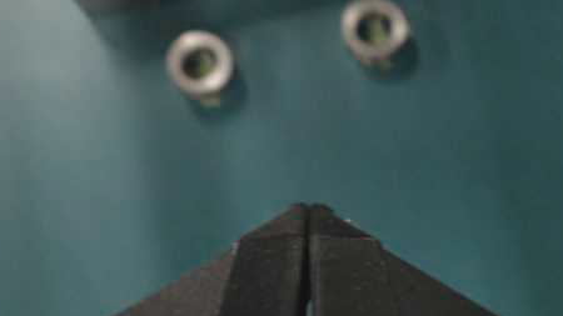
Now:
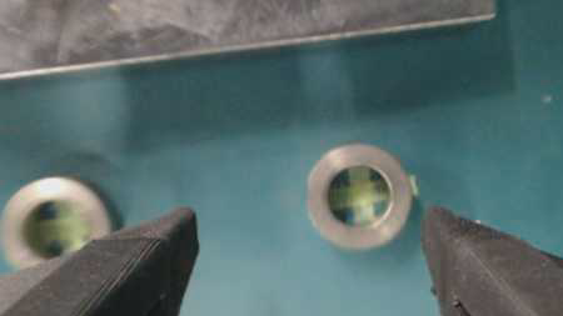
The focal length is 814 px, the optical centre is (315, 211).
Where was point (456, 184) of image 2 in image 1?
[435, 25]
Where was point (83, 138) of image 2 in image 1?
[213, 21]
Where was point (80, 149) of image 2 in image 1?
[212, 27]
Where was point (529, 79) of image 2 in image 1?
out of view
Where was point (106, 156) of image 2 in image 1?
[227, 30]
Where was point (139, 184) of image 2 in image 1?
[246, 43]
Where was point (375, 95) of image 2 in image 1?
out of view
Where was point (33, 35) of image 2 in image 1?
out of view
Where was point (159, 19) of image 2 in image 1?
out of view
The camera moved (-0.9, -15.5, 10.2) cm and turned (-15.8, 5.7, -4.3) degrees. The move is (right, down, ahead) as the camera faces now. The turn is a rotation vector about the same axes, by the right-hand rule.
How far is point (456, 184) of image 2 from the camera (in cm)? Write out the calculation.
Match in image 1: (435, 25)
Lens distortion: small
With the camera's turn undone = (435, 25) rotated by (15.8, -5.7, 4.3) degrees = (385, -222)
Shift in y = -222 − 184 = -406 px
Pixels from centre = -222 − 211 = -433 px
Depth = (focal length × move down − pixels from centre × move ahead) ÷ shift = (814 × (-15.5) − (-433) × 10.2) ÷ (-406) = (-12617 − (-4416.6)) ÷ (-406) = -8200.4 ÷ (-406) = 20.2 cm
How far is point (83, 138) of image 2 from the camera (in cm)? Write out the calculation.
Match in image 1: (213, 21)
Lens distortion: small
With the camera's turn undone = (213, 21) rotated by (15.8, -5.7, 4.3) degrees = (138, -257)
Shift in y = -257 − 138 = -395 px
Pixels from centre = -257 − 211 = -468 px
Depth = (focal length × move down − pixels from centre × move ahead) ÷ shift = (814 × (-15.5) − (-468) × 10.2) ÷ (-395) = (-12617 − (-4773.6)) ÷ (-395) = -7843.4 ÷ (-395) = 19.9 cm
